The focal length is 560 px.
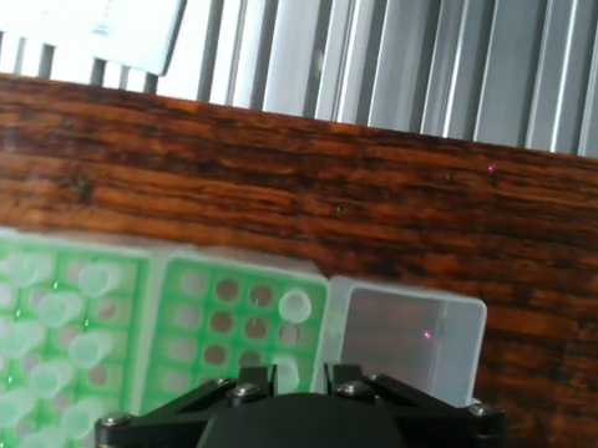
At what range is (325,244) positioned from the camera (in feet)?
1.36

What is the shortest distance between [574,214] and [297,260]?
20.6 centimetres

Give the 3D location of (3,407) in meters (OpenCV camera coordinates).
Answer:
(-0.146, 0.091, 0.283)

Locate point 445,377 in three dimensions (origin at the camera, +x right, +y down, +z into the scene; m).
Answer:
(0.092, 0.096, 0.353)

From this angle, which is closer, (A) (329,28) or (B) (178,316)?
(B) (178,316)

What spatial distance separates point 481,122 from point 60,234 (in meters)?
0.32

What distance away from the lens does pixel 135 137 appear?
1.369 feet

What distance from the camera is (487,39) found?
412 millimetres

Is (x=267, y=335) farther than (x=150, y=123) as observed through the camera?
No

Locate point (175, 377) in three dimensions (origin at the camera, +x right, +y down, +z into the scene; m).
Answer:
(-0.062, 0.077, 0.283)

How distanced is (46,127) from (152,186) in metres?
0.09

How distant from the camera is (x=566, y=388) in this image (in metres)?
0.41

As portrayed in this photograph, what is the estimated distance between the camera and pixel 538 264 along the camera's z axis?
411mm

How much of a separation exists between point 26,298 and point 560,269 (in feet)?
1.15

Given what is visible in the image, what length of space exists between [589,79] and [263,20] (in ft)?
0.80

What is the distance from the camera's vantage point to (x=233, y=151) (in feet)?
1.36

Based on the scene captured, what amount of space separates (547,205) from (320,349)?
0.743 feet

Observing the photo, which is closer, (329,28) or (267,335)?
(267,335)

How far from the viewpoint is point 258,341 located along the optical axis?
0.28 metres

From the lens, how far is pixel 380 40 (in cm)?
41.4

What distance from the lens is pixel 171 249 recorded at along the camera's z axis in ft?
1.37
